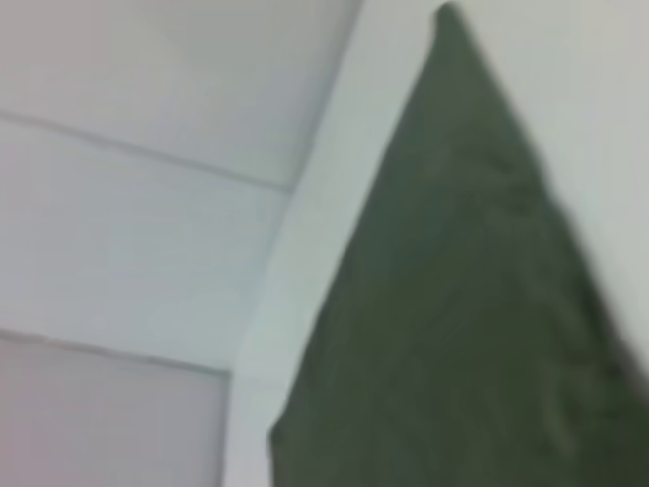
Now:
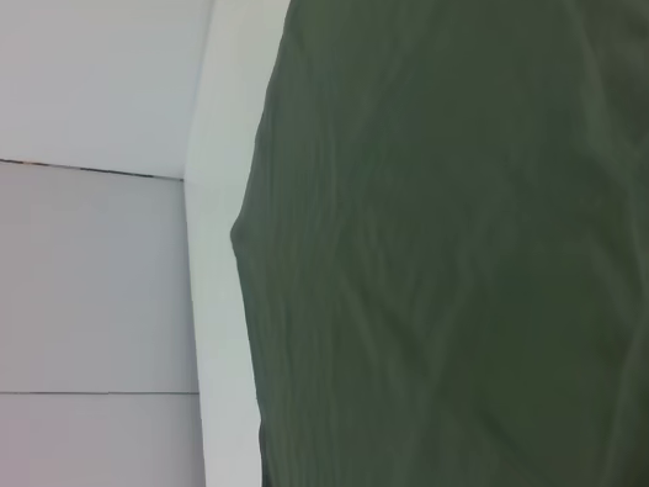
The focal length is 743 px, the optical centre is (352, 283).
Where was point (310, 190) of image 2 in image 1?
[343, 410]
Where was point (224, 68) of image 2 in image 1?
[280, 284]
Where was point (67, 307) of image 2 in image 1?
[106, 486]
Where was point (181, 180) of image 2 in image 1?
[228, 374]
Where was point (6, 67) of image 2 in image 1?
[93, 266]
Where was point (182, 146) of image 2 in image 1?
[233, 342]
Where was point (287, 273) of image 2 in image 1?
[315, 480]
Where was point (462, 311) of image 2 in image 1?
out of view
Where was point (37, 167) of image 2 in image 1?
[102, 351]
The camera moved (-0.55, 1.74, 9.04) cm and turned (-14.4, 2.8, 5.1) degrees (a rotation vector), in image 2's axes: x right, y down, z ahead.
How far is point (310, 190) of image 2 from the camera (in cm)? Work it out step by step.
Match in image 1: (343, 410)
Lens distortion: small
Corrected for the turn = (343, 410) rotated by (14.4, -2.8, -5.1) degrees = (310, 224)
Disparity in y = 224 - 190 = 34 px
Pixels from centre = 224 - 283 = -59 px
Depth = (focal length * move down - pixels from centre * move ahead) / disparity = (743 * 1.74 - (-59) * 9.04) / 34 = (1292.82 - (-533.36)) / 34 = 1826.18 / 34 = 53.7 cm
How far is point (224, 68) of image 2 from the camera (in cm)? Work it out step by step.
Match in image 1: (280, 284)
Lens distortion: small
Corrected for the turn = (280, 284) rotated by (14.4, -2.8, -5.1) degrees = (232, 101)
Disparity in y = 101 - 68 = 33 px
Pixels from centre = 101 - 283 = -182 px
Depth = (focal length * move down - pixels from centre * move ahead) / disparity = (743 * 1.74 - (-182) * 9.04) / 33 = (1292.82 - (-1645.28)) / 33 = 2938.1 / 33 = 89.0 cm
